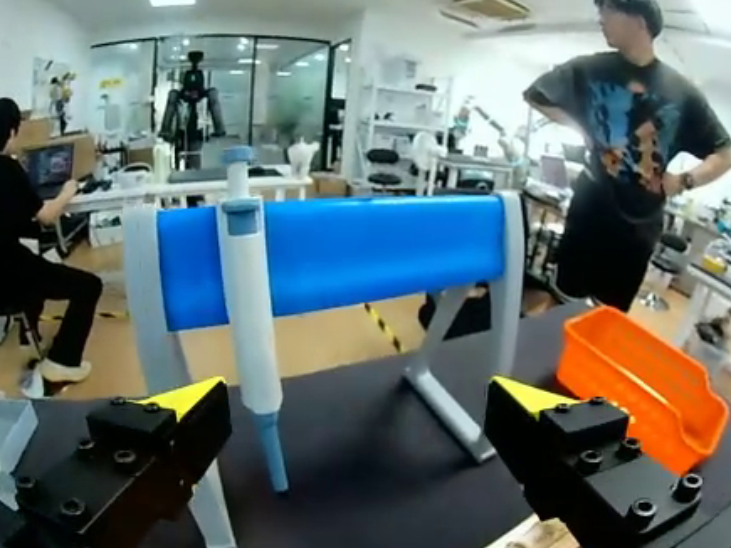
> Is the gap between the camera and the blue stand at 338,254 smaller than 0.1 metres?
nope
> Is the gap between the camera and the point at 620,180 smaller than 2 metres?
yep
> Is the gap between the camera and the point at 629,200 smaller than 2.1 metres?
yep
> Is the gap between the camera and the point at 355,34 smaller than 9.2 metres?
yep
